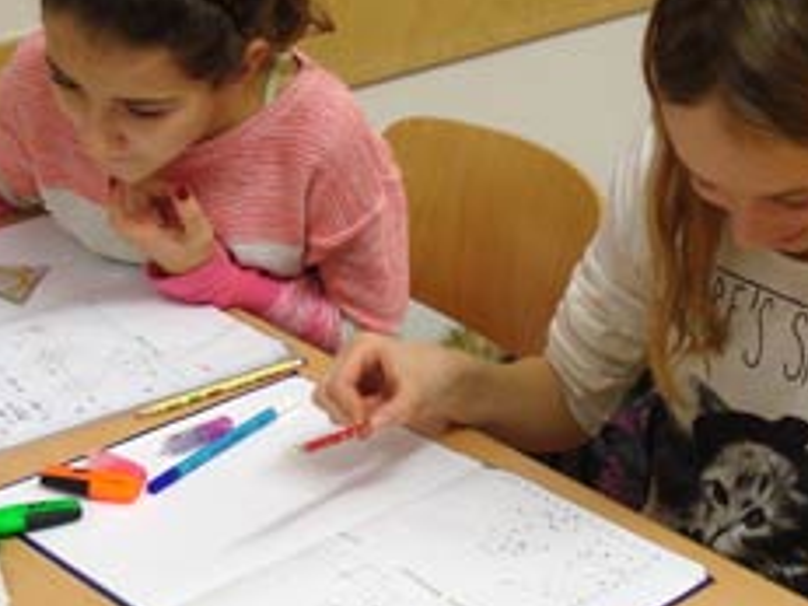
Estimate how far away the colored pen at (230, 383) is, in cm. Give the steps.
Edge pixels: (137, 415), (303, 362)
Real span parallel to the image plane ≈ 14.4 cm
Span in pixels = √((303 - 137)² + (415 - 362)²) = 174 px
Focal length ≈ 1730 px
Distance from the camera = focal length · real span / span in pixels = 1730 · 14.4 / 174 = 143.2 cm
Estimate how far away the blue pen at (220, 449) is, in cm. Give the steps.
Edge pixels: (146, 490), (277, 409)
Real span parallel to the image plane ≈ 11.7 cm
Span in pixels = √((277 - 146)² + (490 - 409)²) = 154 px
Distance from the camera = focal length · real span / span in pixels = 1730 · 11.7 / 154 = 131.4 cm
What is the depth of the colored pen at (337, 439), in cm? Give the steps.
Edge pixels: (302, 448), (364, 428)
Real span parallel to the image plane ≈ 5.0 cm
Span in pixels = √((364 - 302)² + (448 - 428)²) = 65 px
Distance from the camera = focal length · real span / span in pixels = 1730 · 5.0 / 65 = 133.1 cm
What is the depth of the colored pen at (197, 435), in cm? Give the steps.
Edge pixels: (160, 452), (234, 422)
Real span parallel to the image plane ≈ 6.2 cm
Span in pixels = √((234 - 160)² + (452 - 422)²) = 80 px
Distance from the camera = focal length · real span / span in pixels = 1730 · 6.2 / 80 = 134.1 cm
